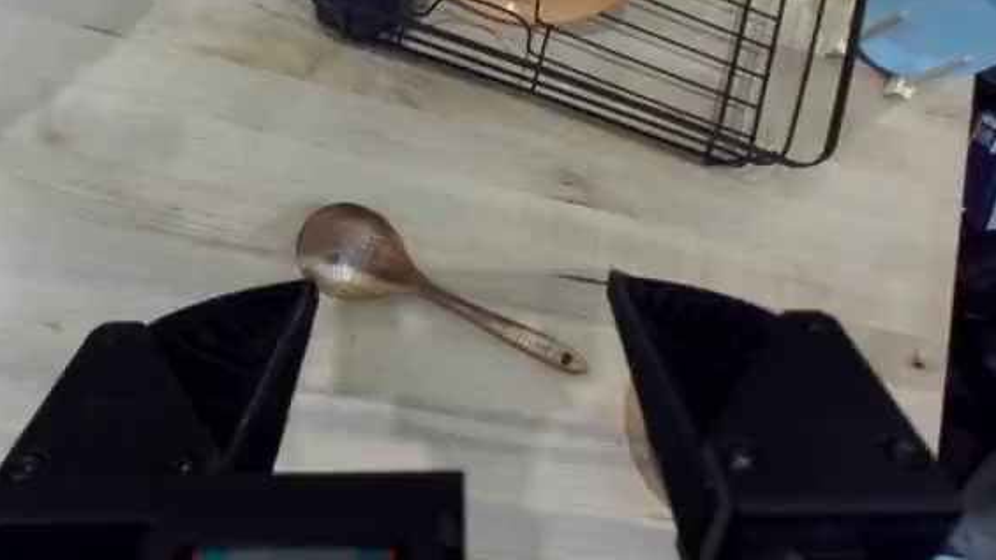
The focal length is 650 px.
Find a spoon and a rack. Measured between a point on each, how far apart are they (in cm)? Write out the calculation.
Spoon: pixel (353, 259), depth ≈ 46.7 cm
Rack: pixel (695, 67), depth ≈ 55.2 cm
Gap in the image plane ≈ 32.3 cm
Depth gap = 55.2 − 46.7 = 8.5 cm
Distance = √(gap in the image plane² + depth gap²) = √(32.3² + 8.5²) = 33.4 cm
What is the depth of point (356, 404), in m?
0.474
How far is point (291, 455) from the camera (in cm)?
46.3
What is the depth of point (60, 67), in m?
0.458
